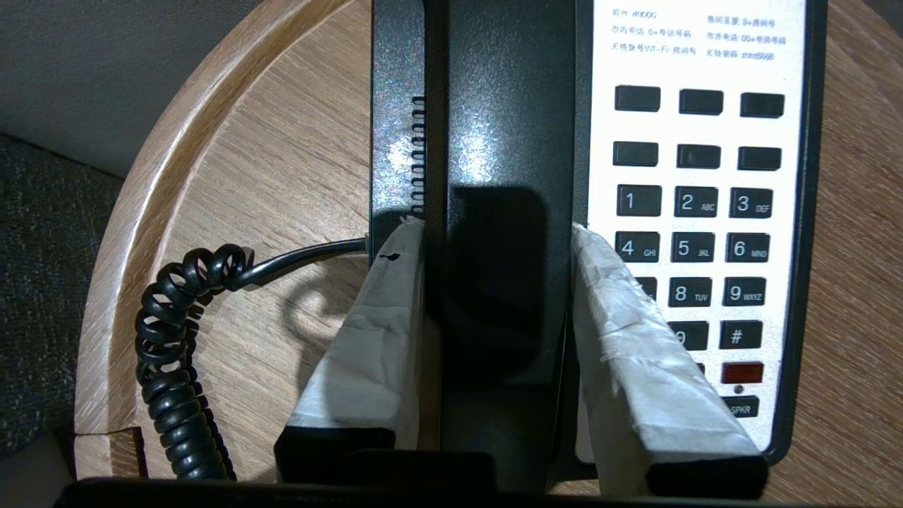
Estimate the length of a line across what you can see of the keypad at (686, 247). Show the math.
True size ≈ 1.5 cm
Opposite edges: (671, 247), (714, 247)
Apparent size = 714 − 671 = 43 px
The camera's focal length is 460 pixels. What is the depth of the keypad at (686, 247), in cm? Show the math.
Depth = focal length × true size / apparent size = 460 × 1.5 / 43 = 16.0 cm
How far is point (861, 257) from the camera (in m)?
0.219
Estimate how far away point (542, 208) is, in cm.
9.9
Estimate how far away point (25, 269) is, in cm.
36.9
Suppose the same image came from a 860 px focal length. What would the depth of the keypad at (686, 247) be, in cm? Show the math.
Depth = focal length × true size / apparent size = 860 × 1.5 / 43 = 30.0 cm
